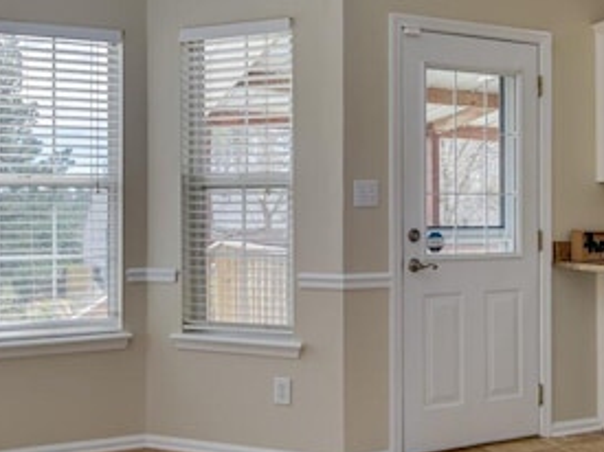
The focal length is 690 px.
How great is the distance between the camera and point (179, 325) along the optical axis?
341 cm

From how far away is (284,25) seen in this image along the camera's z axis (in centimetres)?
318

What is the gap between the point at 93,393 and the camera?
3391 mm

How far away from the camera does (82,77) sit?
10.9ft

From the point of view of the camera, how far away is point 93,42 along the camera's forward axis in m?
3.32

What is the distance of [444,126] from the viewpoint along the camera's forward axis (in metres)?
3.34

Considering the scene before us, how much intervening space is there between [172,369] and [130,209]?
0.82 m

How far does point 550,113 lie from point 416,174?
84 cm

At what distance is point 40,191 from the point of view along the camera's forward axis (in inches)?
129

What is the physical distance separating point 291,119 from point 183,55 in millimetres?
641

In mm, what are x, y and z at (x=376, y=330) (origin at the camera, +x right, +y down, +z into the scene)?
(346, 480, 3220)

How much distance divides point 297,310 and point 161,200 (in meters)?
0.87

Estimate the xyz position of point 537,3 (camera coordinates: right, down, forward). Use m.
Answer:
(1.20, -1.14, 3.50)

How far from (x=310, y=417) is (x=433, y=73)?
1729 millimetres

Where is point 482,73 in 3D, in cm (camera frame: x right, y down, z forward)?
(89, -76, 341)

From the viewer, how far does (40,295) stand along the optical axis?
3.30 metres

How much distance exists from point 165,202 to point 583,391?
2389 millimetres

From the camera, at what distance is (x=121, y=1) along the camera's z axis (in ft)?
11.0
